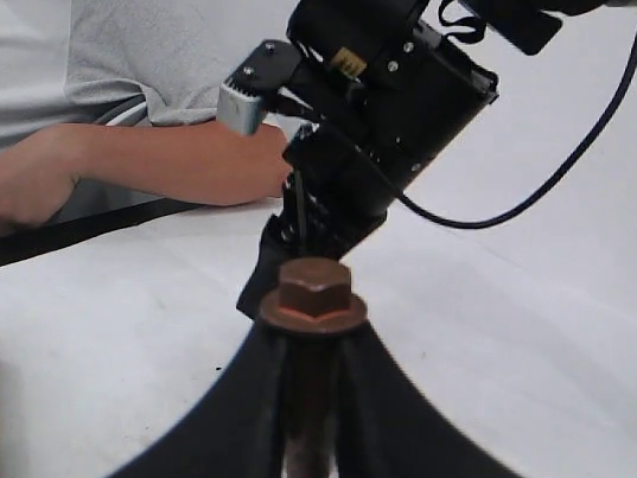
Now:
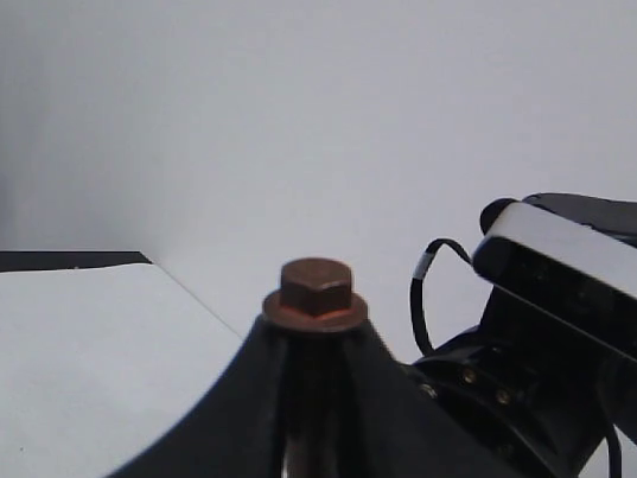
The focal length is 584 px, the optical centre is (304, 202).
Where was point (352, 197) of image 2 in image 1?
[496, 53]
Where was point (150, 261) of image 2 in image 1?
hidden
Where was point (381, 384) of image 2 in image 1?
on the gripper
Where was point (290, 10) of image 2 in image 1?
out of view
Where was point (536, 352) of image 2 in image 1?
moved
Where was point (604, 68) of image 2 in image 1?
out of view
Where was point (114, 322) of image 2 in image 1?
hidden
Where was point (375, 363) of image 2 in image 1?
on the gripper
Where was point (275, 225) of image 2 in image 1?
hidden
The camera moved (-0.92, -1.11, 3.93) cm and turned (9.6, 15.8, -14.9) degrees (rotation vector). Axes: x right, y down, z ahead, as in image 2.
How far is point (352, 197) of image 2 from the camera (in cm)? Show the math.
In image 1: (496, 53)
Lens distortion: small
Corrected for the turn = (496, 53) rotated by (-9.6, -15.8, 14.9) degrees = (344, 188)
Parallax in y = 188 - 197 = -9 px, too small to triangulate
Depth: about 71.0 cm
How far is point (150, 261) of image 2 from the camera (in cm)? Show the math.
In image 1: hidden, so can't triangulate
Depth: about 86.6 cm
